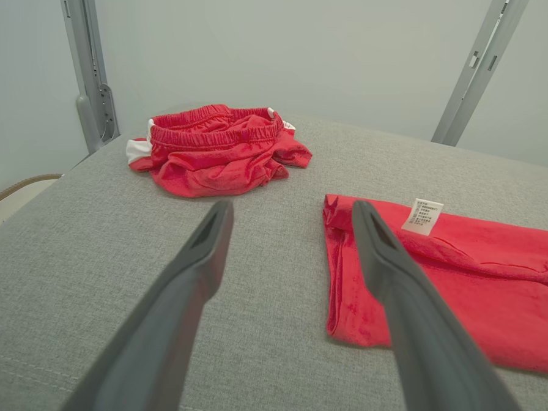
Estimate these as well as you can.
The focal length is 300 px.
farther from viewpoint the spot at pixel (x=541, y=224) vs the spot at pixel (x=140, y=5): the spot at pixel (x=140, y=5)
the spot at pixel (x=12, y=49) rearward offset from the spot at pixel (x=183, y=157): 242mm
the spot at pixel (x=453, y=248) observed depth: 255mm
